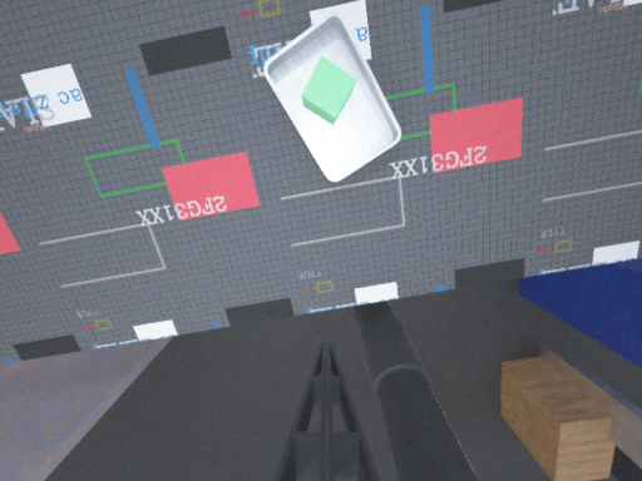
ok so the tray at pixel <360, 112> and the cube at pixel <327, 90>, which one is further away from the camera in this shot

I'd go with the tray.

ok so point <142, 388> and point <119, 34>, which one is further away from the camera in this shot

I'd go with point <142, 388>.

ok so point <515, 306> and point <144, 343>, which one is further away from the camera in this shot

I'd go with point <515, 306>.

ok so point <196, 381> and point <493, 117>, which one is further away from the camera in this shot

I'd go with point <196, 381>.

From the tray at pixel <360, 112>, how far is the cube at pixel <327, 90>?

It comes to 2.2 in.

